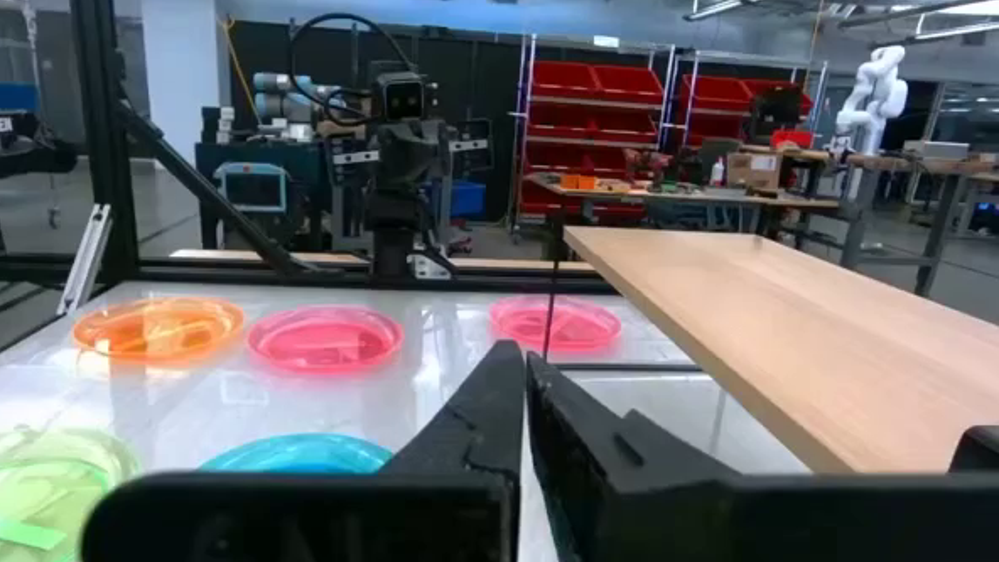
Compute the depth of the blue plate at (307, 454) in camera coordinates. A rough figure will do. 14 in
How far across, left or right, is the blue plate from the jaws? A rough figure will do. left by 4 in
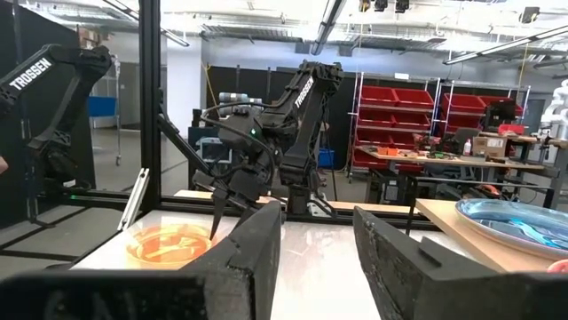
Compute the depth of the blue plate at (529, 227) in camera coordinates. A rough figure will do. 13 in
How far across, left or right, is the blue plate from the jaws? A rough figure will do. right by 11 in
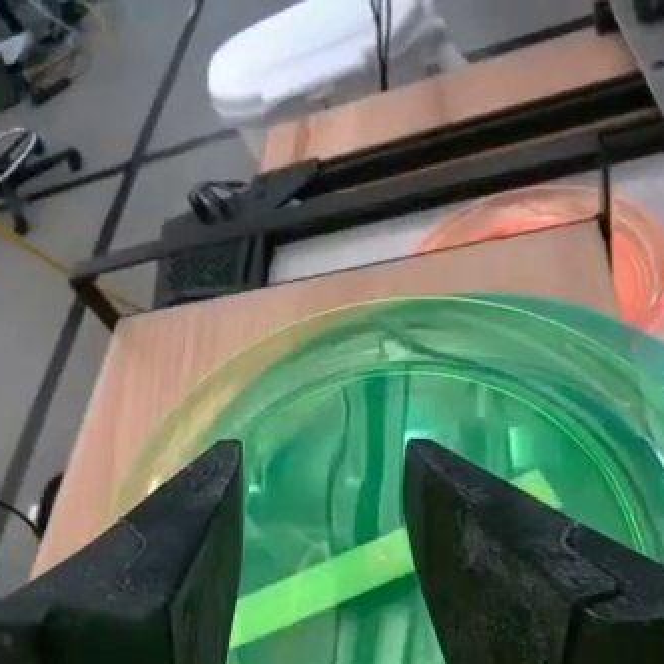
Compute the depth of the green plate at (512, 378) in camera coordinates. A rough figure will do. 7 in
How far across, left or right, is the green plate at (512, 378) from the jaws? A rough figure will do. right by 2 in
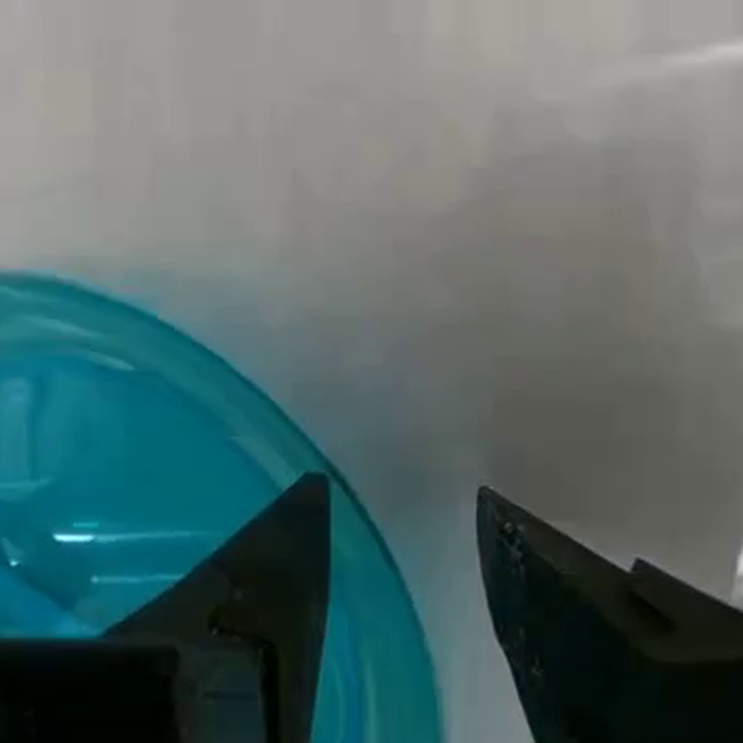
Compute the depth of the blue plate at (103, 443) in camera coordinates. A rough figure will do. 5 in
How far across, left or right, is the blue plate from the jaws? A rough figure will do. left by 2 in
